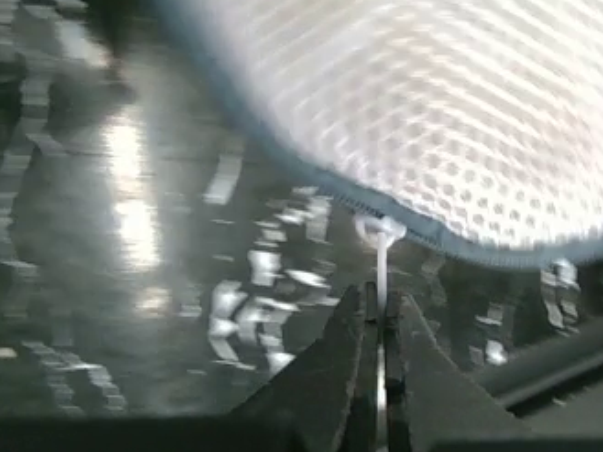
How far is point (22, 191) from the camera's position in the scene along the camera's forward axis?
236 millimetres

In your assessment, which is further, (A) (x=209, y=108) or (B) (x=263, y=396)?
(A) (x=209, y=108)

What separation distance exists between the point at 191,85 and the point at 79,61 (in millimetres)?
36

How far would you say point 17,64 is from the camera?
22.3 centimetres

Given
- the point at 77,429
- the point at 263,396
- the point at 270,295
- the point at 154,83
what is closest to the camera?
the point at 77,429

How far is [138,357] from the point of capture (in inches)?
10.72

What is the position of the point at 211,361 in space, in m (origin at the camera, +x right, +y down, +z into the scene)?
(-0.034, 0.053, 0.286)

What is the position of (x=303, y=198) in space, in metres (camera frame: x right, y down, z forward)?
(0.001, -0.011, 0.279)

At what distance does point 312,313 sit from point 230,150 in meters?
0.15

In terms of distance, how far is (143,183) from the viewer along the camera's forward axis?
0.824 feet

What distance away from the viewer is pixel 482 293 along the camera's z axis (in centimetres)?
33.8

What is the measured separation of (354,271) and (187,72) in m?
0.11

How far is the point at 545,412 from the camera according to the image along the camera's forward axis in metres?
0.08

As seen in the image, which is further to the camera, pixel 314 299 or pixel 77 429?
pixel 314 299

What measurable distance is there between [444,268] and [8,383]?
180 millimetres

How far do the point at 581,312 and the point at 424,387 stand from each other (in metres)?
0.32

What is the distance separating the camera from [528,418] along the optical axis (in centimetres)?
7.7

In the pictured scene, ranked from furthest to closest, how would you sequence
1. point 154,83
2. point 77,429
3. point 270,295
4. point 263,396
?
point 270,295 → point 154,83 → point 263,396 → point 77,429

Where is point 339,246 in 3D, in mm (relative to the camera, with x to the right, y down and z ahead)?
(16, 8, 294)

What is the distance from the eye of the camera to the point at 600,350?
1.325 ft

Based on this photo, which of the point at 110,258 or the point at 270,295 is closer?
the point at 110,258

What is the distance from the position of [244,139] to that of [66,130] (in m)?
0.06

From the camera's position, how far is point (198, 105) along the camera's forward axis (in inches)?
9.82
